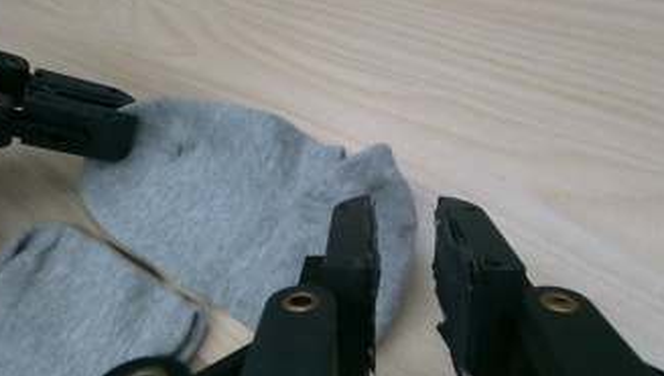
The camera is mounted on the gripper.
The spot at (7, 218) and the spot at (3, 267) differ in depth, and the closer of them is the spot at (3, 267).
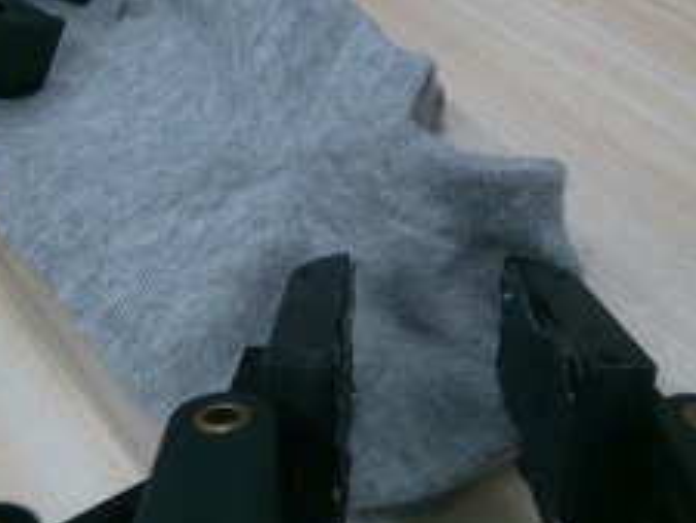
The spot at (416, 32) and the spot at (230, 264) differ in depth, and the closer of them is the spot at (230, 264).
